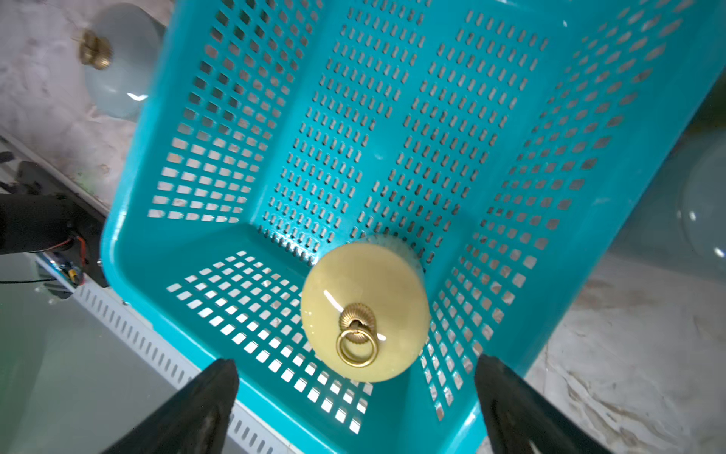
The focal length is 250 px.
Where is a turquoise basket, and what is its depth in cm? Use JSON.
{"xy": [472, 128], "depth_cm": 21.5}
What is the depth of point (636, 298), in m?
0.196
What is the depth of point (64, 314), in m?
0.347
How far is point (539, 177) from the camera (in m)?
0.163
